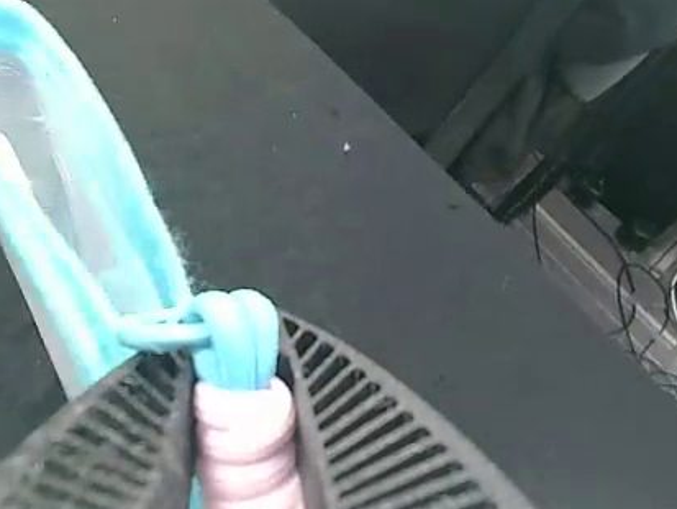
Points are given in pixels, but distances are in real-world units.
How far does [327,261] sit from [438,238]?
0.082 metres

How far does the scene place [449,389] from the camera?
0.420 meters

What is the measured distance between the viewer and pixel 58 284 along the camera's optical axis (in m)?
0.135

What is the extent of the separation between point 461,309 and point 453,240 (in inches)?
1.93

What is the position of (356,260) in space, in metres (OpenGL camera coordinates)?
(0.011, -0.003, -0.443)

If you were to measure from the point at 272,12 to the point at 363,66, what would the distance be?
1.030ft

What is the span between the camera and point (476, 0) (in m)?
0.725

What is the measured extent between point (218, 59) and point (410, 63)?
366 mm

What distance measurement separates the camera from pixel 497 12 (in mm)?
724

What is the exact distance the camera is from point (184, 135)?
0.445m

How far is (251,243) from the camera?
0.422 metres

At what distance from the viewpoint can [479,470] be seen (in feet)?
0.304

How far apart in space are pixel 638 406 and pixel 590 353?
39 millimetres

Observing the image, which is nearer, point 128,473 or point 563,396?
point 128,473

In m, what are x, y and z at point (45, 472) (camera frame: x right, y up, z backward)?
(-0.035, -0.026, -0.089)

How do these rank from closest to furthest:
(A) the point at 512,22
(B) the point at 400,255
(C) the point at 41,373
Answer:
(C) the point at 41,373 < (B) the point at 400,255 < (A) the point at 512,22

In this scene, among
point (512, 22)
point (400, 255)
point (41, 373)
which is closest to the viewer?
point (41, 373)

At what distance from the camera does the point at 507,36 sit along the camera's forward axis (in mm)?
739

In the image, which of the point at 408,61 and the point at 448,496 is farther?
the point at 408,61

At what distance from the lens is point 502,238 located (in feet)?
1.620

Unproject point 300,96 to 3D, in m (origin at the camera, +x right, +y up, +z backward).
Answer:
(-0.026, 0.108, -0.499)

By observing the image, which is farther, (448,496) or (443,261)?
(443,261)

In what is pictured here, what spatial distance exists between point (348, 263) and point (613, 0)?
18.43 inches
